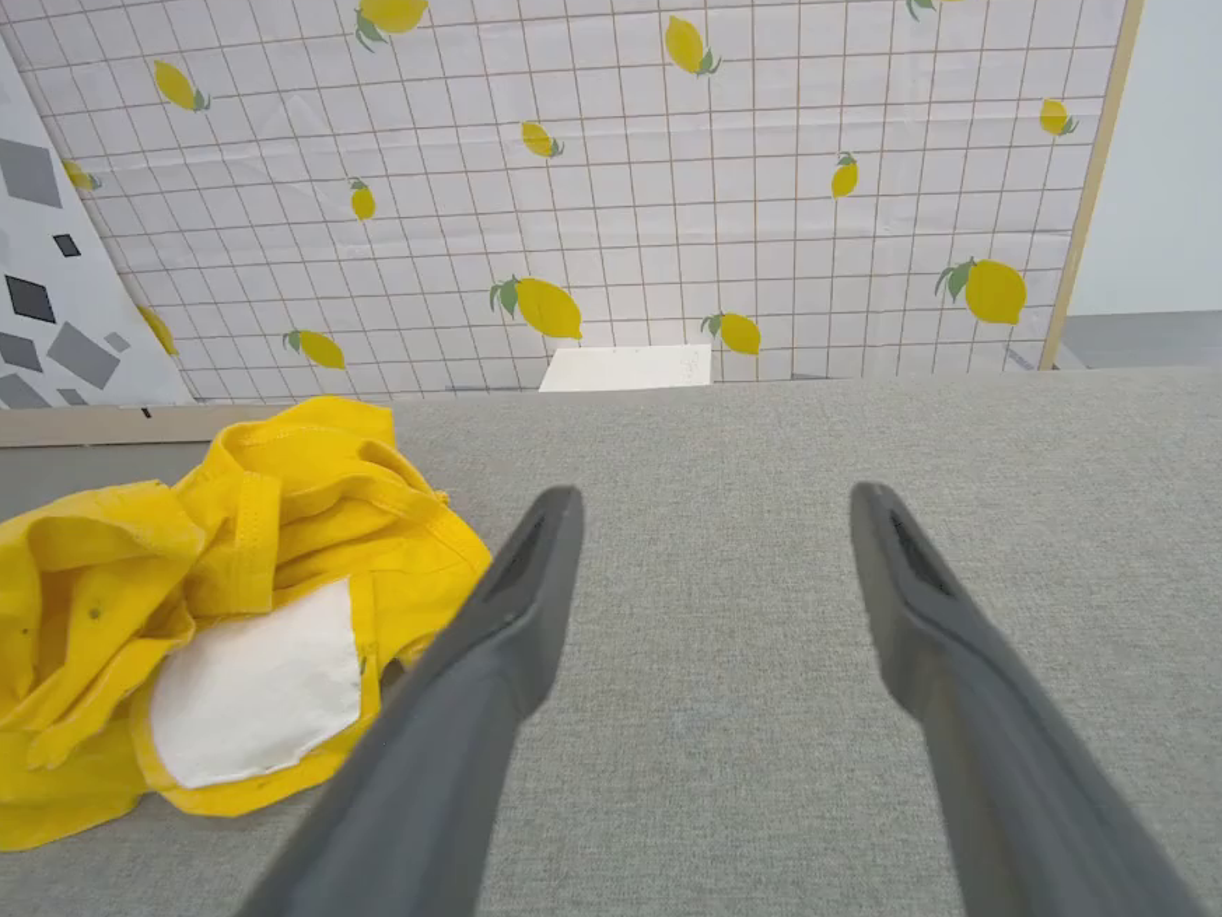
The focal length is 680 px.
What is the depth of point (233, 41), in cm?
71.9
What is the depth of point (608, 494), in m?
0.33
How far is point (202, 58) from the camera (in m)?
0.73
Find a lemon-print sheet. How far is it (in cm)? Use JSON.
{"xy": [433, 179], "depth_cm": 80.6}
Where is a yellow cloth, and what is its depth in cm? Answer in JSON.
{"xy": [72, 597], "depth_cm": 18.8}
